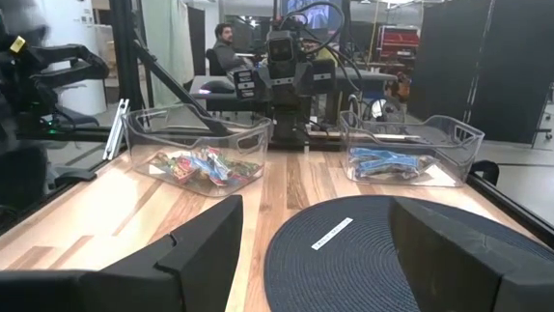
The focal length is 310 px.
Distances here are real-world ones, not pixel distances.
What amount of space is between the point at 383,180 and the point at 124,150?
574 millimetres

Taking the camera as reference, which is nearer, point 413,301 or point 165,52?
point 413,301

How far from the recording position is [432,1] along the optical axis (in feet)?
14.13

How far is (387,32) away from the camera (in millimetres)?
4539

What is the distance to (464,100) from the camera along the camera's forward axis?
3.73 metres

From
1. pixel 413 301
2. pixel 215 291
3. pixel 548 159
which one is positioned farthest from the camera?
pixel 548 159

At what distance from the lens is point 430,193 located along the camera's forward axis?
562 millimetres

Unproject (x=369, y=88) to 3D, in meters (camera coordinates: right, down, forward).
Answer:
(0.365, -0.266, 1.226)

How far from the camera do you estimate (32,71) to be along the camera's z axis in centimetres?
73.5

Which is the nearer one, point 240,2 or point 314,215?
point 314,215

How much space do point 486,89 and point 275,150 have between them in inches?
151.17

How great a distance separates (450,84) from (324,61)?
4077 mm

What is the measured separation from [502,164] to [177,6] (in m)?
4.76

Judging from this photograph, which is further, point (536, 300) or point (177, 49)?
point (177, 49)

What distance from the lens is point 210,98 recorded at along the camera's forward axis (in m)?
1.08

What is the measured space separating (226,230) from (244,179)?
19.53 inches

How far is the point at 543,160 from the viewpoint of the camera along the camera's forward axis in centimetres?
332.0

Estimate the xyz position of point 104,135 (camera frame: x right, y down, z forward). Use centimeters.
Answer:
(-42.0, -4.9, 77.9)

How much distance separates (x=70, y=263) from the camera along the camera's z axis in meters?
0.37

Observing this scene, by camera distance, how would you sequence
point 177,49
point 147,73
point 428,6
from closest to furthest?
point 147,73 < point 428,6 < point 177,49

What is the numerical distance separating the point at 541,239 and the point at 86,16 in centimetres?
439.7

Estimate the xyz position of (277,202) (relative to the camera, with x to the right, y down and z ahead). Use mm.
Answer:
(1, 76, 517)

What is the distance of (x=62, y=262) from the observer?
14.48 inches
